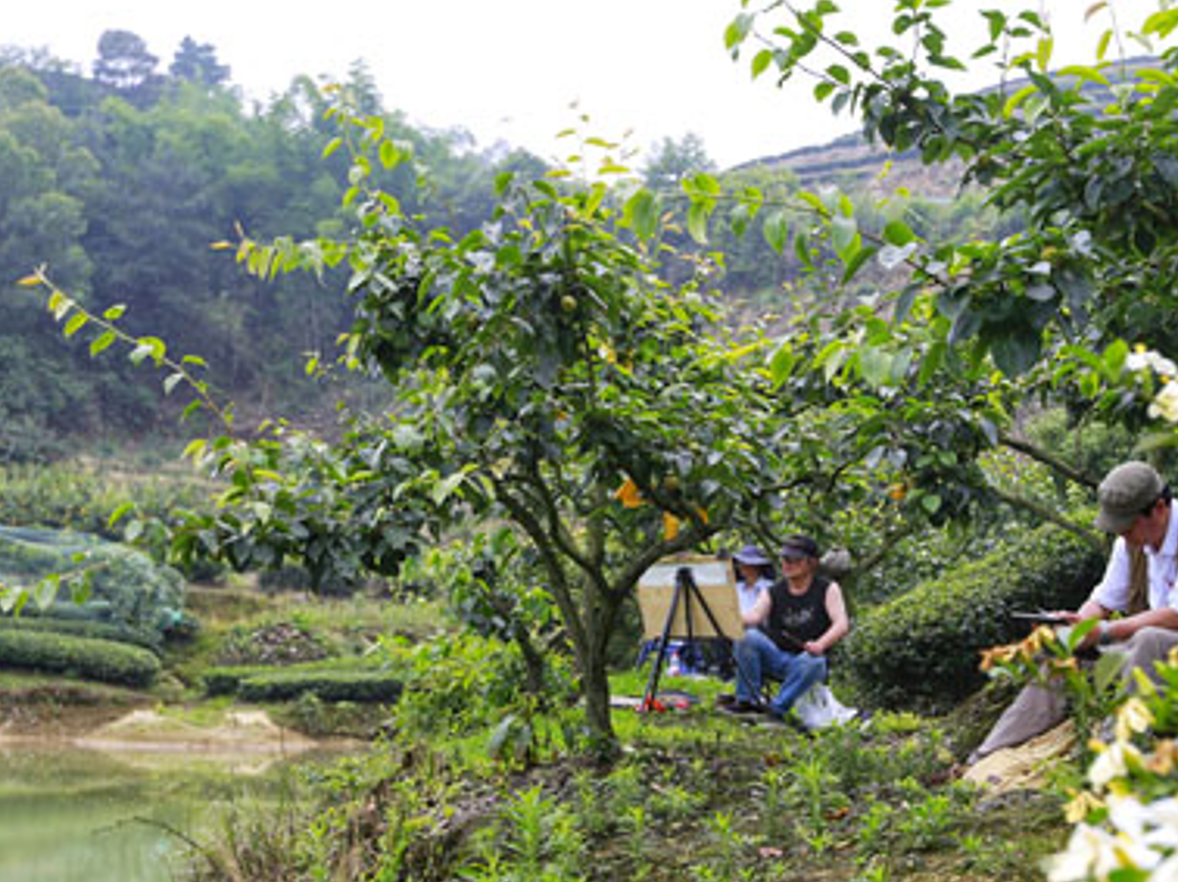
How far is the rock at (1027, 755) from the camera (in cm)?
401.8
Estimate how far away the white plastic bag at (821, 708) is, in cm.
590.6
